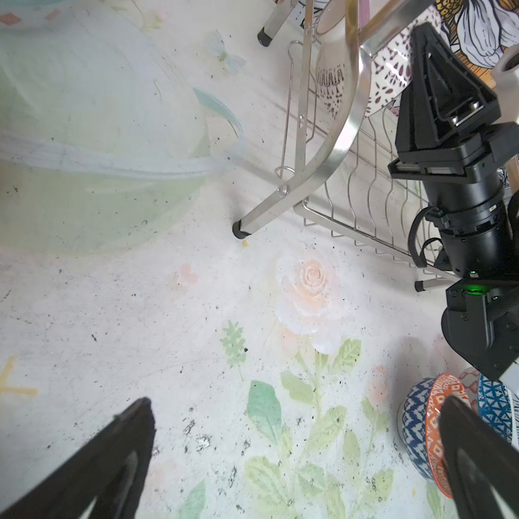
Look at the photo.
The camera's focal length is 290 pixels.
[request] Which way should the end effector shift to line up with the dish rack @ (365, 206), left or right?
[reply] Right.
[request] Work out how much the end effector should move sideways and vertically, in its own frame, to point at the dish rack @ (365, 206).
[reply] Right by 9.8 centimetres and down by 4.4 centimetres.
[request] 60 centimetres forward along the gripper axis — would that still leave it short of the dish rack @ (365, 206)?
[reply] Nope.
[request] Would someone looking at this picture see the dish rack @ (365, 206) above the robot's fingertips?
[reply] Yep.
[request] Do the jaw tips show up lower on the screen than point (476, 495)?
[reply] Nope.
